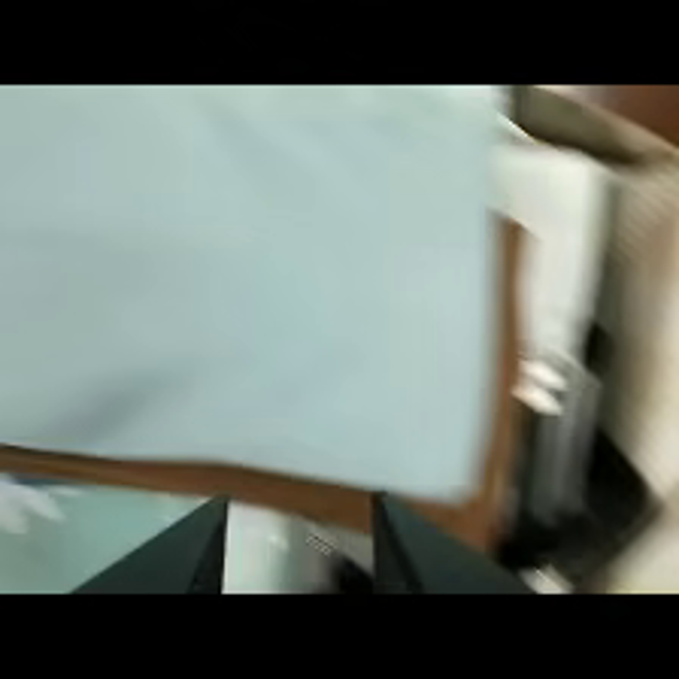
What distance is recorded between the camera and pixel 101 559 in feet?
1.60

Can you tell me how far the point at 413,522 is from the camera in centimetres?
16.8

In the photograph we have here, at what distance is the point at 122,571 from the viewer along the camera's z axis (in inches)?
5.48

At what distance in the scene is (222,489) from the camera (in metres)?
0.43

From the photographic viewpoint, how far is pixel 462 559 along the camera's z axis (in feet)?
0.48

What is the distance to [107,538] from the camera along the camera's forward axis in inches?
19.10

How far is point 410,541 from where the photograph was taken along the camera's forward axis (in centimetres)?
15.8

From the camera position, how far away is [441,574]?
0.458 feet

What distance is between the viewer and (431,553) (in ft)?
0.49
